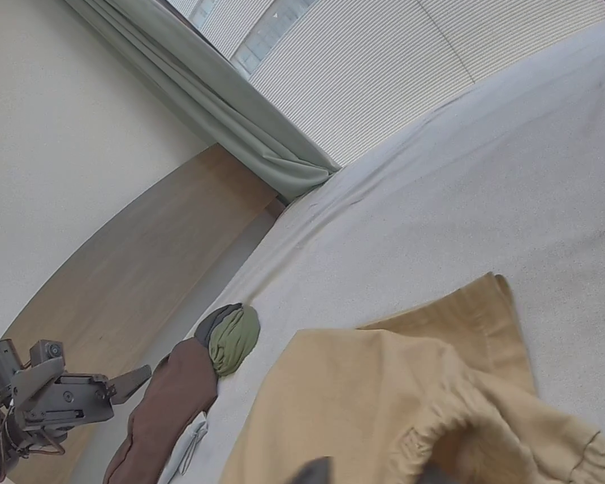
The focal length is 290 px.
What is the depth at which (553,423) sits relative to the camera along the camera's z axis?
64 millimetres

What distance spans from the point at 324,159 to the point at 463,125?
0.81m

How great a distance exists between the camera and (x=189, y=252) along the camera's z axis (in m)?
1.12

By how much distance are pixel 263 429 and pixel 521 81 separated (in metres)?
0.76

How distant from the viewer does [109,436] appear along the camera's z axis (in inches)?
27.74

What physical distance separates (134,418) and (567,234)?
0.68m

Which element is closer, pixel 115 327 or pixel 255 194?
pixel 115 327

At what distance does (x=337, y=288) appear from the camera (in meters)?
0.35

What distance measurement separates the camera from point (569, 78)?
0.34 metres

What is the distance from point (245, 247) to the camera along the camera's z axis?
1289 millimetres

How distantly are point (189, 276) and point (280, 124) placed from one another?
711 millimetres

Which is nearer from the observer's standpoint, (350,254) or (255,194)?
(350,254)

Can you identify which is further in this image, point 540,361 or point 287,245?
point 287,245

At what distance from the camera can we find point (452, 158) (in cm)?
41.1

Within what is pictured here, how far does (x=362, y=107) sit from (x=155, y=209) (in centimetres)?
90.7

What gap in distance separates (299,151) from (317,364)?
121.1 centimetres

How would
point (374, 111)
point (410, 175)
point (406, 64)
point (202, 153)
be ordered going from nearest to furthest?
1. point (410, 175)
2. point (406, 64)
3. point (374, 111)
4. point (202, 153)

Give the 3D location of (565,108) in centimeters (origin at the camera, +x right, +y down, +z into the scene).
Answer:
(31.5, -19.1, 27.2)

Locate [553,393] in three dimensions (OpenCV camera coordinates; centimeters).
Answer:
(10.9, 6.2, 8.6)

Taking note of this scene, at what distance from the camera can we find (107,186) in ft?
3.57

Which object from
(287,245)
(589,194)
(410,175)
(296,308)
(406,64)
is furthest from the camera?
(406,64)

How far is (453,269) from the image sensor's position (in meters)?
0.21

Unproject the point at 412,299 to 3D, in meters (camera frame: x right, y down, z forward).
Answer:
(0.089, 0.046, 0.224)
